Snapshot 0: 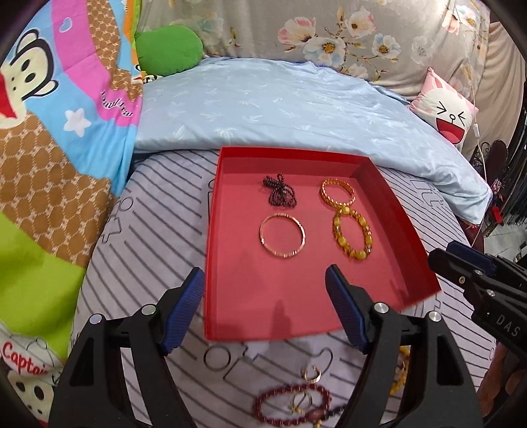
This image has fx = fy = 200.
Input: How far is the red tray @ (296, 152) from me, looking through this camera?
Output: About 11.1 in.
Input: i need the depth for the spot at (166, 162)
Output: About 12.2 in.
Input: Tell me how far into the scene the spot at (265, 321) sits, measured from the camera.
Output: About 6.8 in.
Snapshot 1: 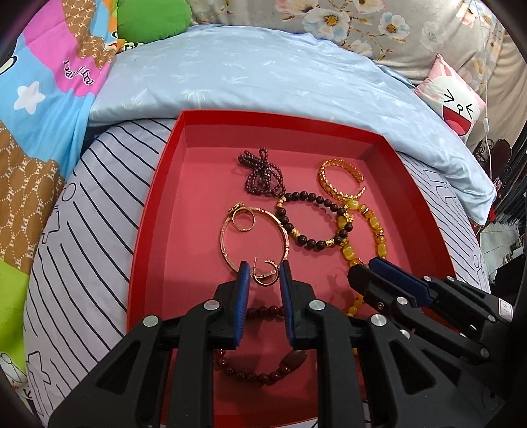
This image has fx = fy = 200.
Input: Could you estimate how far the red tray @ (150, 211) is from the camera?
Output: About 4.4 in.
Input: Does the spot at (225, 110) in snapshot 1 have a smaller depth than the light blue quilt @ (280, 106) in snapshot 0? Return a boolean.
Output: True
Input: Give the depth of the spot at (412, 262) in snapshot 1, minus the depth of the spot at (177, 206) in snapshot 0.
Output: -3.5 in.
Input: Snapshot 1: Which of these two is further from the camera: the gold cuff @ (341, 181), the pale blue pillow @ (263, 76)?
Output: The pale blue pillow.
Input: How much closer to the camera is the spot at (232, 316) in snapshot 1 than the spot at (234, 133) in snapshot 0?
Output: 9.6 in.
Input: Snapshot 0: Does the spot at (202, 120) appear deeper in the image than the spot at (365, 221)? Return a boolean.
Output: True
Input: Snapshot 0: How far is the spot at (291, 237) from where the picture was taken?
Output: About 9.4 in.
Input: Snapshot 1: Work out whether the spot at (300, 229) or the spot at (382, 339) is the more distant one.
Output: The spot at (300, 229).
